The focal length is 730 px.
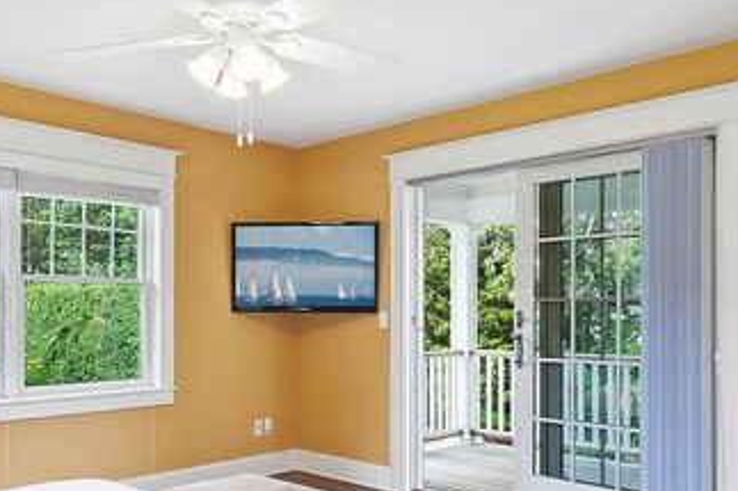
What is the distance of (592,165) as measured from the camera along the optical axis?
430cm

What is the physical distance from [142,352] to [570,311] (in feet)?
8.64

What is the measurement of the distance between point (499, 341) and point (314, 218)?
289 cm

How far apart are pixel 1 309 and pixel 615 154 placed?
3458 mm

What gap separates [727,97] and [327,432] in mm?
3218

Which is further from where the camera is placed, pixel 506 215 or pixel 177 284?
pixel 506 215

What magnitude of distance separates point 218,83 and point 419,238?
255 centimetres

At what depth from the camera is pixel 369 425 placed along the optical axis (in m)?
5.05

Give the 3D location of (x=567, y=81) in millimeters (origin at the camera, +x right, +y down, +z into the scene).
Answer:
(1045, -869, 4294)

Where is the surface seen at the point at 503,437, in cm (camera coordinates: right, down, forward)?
(125, 183, 697)

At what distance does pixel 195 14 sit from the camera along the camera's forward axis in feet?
8.54

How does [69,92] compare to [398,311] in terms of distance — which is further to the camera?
[398,311]

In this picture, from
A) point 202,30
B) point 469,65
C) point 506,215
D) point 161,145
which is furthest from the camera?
point 506,215

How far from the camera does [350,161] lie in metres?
5.34

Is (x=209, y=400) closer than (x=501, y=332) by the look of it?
Yes

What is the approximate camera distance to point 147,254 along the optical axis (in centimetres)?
464

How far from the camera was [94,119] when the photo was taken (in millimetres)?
4354

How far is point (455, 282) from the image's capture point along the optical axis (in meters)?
7.52

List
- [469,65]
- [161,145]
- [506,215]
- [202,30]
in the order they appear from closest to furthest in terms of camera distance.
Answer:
[202,30], [469,65], [161,145], [506,215]

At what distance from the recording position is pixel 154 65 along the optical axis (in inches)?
148

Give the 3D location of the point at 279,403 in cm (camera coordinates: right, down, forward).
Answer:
(-68, 120, 539)

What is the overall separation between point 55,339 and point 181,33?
77.2 inches

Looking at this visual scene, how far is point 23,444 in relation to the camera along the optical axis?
379cm
